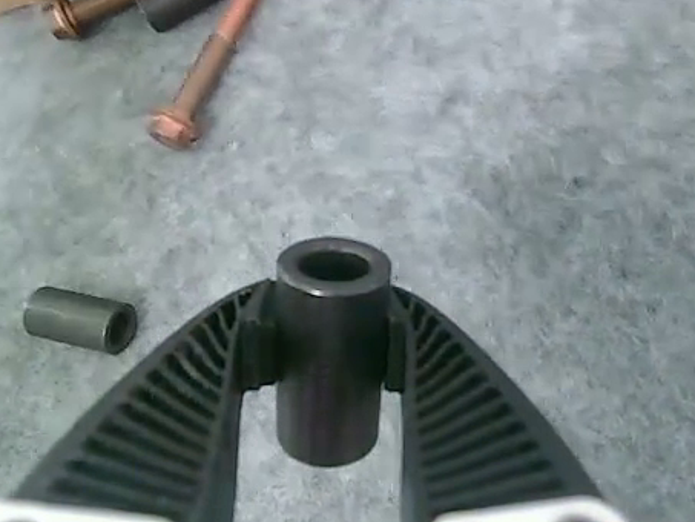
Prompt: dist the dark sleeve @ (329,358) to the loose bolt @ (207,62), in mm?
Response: 175 mm

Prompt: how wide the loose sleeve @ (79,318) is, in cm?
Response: 1.8 cm

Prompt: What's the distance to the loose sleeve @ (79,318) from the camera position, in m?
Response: 0.236 m

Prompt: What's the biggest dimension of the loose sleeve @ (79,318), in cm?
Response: 4.0 cm

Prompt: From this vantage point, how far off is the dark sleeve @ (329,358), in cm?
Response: 11.8 cm

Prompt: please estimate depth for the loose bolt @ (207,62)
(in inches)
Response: 10.4 in

